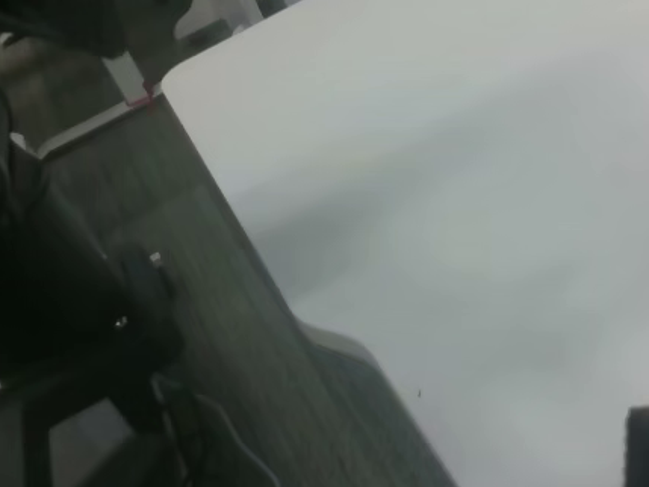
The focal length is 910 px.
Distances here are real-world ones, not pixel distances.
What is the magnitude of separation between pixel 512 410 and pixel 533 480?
38mm

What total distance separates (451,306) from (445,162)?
0.133m

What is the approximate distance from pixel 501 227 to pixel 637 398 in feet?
0.464

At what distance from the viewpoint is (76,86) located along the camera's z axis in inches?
117.08

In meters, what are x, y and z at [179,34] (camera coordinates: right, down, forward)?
(-0.389, -0.562, 2.464)

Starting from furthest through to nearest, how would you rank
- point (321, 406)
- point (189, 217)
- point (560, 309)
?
1. point (189, 217)
2. point (321, 406)
3. point (560, 309)

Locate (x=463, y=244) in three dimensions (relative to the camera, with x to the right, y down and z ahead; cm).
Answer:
(7.9, 0.0, 51.2)

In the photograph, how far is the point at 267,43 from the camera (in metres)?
0.812

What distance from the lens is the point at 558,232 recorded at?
1.618ft

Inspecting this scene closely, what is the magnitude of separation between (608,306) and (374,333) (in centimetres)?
12.0

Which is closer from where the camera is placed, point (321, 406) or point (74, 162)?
point (321, 406)

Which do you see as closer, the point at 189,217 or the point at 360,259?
the point at 360,259

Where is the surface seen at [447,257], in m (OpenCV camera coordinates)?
(0.069, 0.008, 0.507)

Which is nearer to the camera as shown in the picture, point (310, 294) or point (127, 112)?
point (310, 294)

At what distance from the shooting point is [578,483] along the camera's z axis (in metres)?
0.375

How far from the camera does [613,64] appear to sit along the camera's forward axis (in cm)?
60.2

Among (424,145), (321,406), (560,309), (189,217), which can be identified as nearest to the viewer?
(560,309)

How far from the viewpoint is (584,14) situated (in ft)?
2.182

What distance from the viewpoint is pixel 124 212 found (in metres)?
2.284

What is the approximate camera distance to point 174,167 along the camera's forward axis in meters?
2.386

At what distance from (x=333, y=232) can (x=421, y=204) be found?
5.7 centimetres

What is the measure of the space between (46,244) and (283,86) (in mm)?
255

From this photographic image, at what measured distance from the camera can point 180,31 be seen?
8.053 feet
